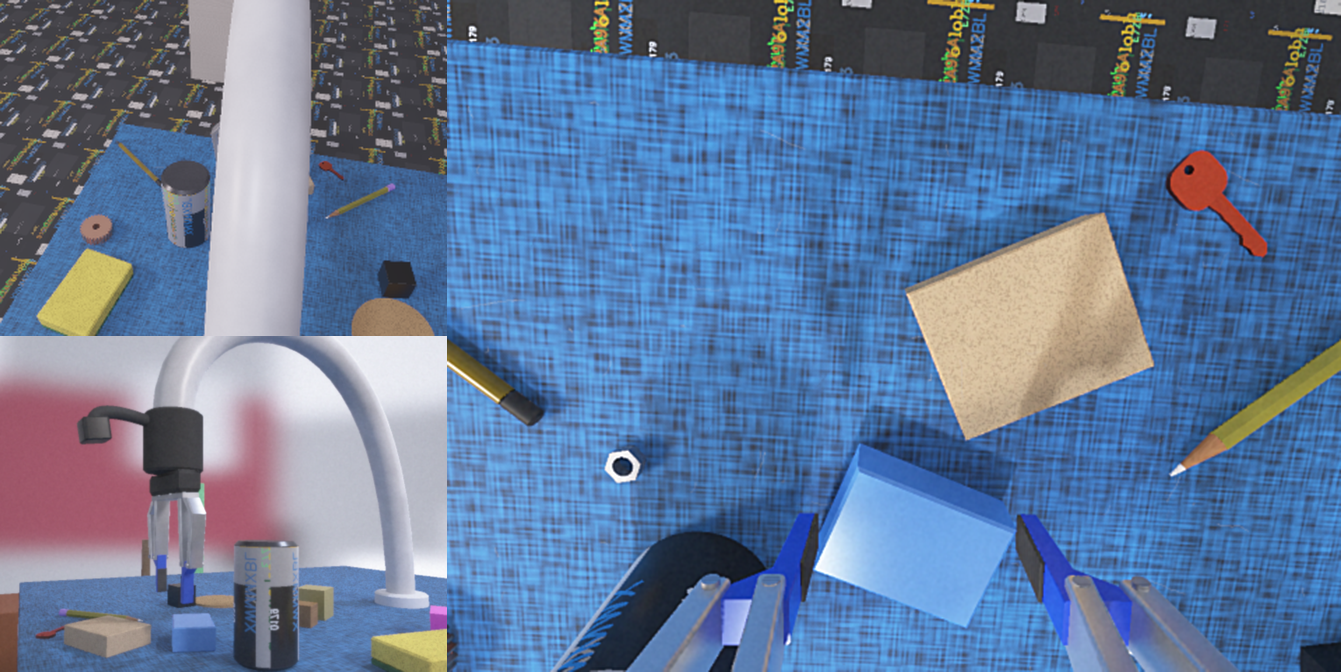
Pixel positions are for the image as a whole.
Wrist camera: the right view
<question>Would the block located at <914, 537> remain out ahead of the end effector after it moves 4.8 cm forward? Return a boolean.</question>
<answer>false</answer>
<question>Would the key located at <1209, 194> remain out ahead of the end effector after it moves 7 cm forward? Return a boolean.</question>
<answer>false</answer>
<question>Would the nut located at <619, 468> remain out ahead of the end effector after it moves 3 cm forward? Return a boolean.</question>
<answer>true</answer>
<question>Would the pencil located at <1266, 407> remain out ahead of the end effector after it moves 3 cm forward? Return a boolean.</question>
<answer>true</answer>
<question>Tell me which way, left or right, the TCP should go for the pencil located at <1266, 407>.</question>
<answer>right</answer>
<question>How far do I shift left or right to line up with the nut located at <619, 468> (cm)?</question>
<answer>left: 12.3 cm</answer>
